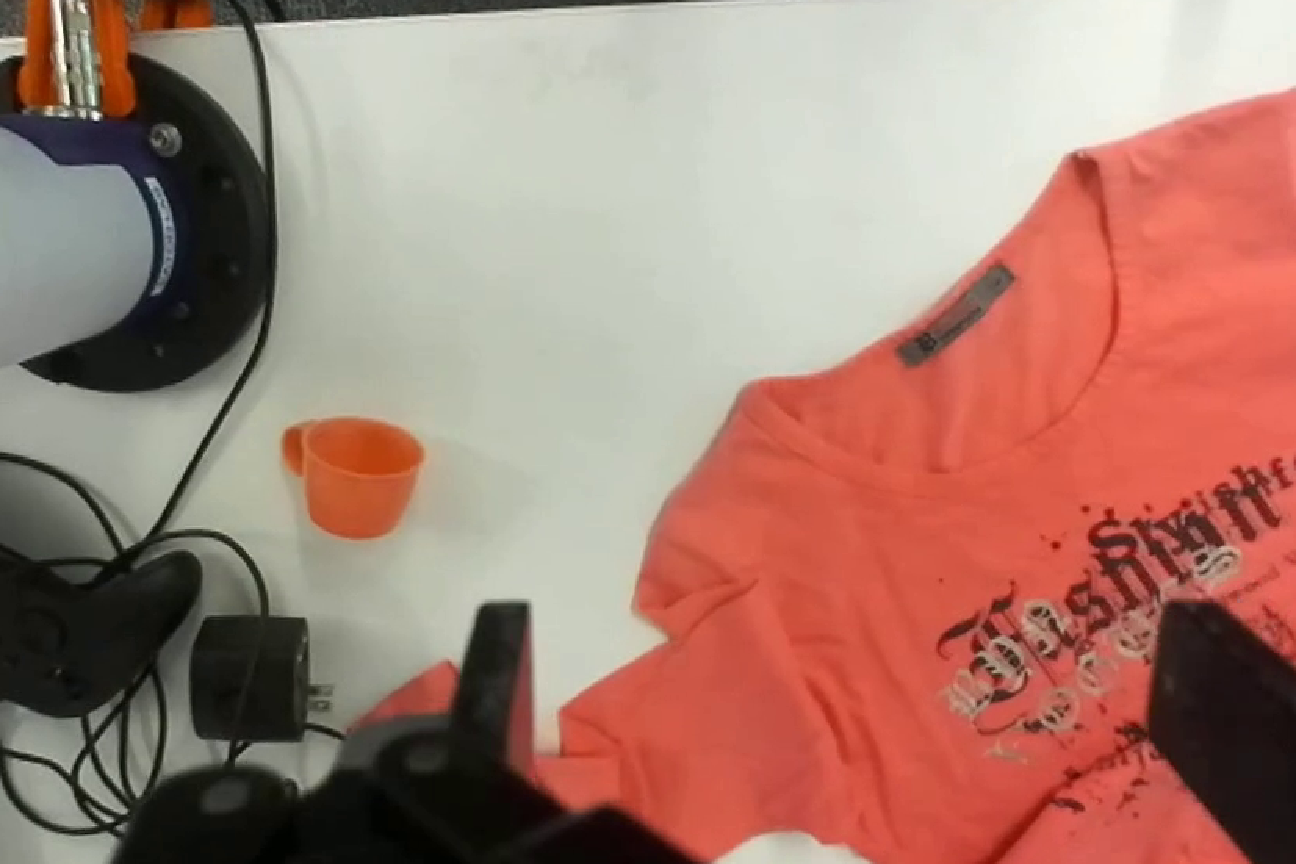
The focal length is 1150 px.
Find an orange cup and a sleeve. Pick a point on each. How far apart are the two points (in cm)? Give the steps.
Orange cup: pixel (356, 475), depth ≈ 52.4 cm
Sleeve: pixel (689, 723), depth ≈ 61.5 cm
Offset across the image ≈ 20.6 cm
Depth offset = 61.5 - 52.4 = 9.1 cm
Total distance = √(offset across the image² + depth offset²) = √(20.6² + 9.1²) = 22.5 cm
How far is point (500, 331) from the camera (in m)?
0.561
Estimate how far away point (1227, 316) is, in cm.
55.1
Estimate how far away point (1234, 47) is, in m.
0.519
